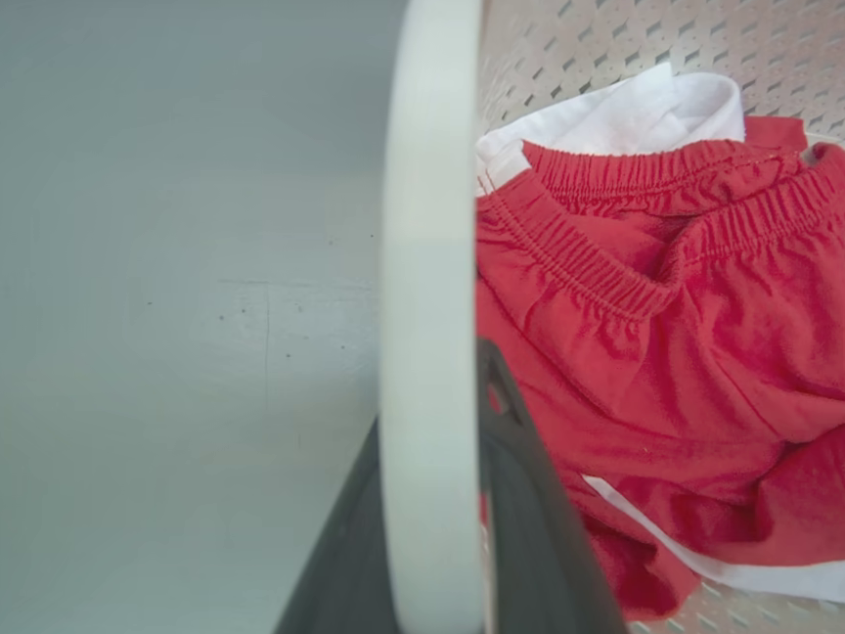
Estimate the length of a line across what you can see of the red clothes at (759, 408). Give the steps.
Actual size ≈ 18.8 cm
Endpoints: (757, 591), (763, 116)
Size in pixels = √((763 - 757)² + (591 - 116)²) = 475 px
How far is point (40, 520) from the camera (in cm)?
19.3
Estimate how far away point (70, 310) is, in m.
0.197
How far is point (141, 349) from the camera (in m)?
0.200
